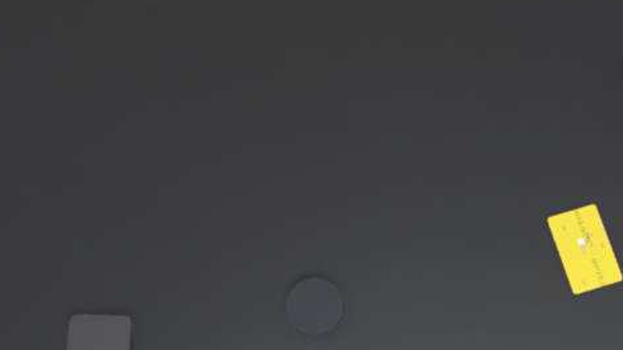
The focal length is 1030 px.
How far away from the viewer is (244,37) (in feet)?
3.902

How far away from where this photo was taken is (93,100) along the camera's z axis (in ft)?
3.888

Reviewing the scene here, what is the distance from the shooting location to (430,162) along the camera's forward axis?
3.703ft

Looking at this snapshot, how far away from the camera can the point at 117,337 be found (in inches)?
43.29

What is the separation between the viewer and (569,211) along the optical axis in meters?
1.100

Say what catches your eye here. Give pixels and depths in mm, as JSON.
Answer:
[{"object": "card", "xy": [585, 249], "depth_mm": 1086}]

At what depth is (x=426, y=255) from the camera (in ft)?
3.613

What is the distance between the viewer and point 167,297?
1115 mm

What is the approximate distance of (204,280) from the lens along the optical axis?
1.116 m
